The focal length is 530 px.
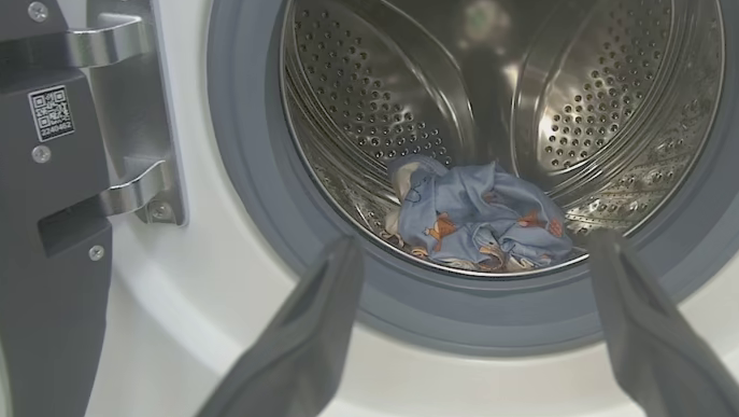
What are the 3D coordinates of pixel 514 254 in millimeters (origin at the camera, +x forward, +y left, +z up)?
(421, -120, -39)

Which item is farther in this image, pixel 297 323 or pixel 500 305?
pixel 500 305

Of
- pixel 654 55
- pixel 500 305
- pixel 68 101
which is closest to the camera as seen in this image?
pixel 68 101

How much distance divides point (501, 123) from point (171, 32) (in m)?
0.428

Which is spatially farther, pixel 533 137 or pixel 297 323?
pixel 533 137

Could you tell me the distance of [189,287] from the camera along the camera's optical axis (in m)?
0.349

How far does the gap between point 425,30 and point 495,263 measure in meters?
0.298

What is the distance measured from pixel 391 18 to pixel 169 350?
0.413m

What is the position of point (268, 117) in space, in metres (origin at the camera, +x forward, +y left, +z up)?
(0.294, 0.051, 0.048)

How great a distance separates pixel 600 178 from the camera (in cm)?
61.1

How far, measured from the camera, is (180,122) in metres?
0.299

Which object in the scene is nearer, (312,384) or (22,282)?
(312,384)

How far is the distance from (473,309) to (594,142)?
350 millimetres

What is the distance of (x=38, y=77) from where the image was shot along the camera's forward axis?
236mm

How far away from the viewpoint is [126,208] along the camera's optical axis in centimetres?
28.6

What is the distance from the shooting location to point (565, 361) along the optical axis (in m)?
0.350

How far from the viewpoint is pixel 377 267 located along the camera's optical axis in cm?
37.3

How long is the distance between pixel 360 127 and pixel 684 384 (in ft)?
1.999

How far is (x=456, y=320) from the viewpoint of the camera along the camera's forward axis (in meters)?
0.347

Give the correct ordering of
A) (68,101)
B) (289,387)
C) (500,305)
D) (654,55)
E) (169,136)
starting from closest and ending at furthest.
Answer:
(289,387) → (68,101) → (169,136) → (500,305) → (654,55)

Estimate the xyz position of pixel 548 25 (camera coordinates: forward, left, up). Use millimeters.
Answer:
(565, -202, 210)

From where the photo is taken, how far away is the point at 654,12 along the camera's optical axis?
533 millimetres

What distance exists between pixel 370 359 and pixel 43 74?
241 millimetres
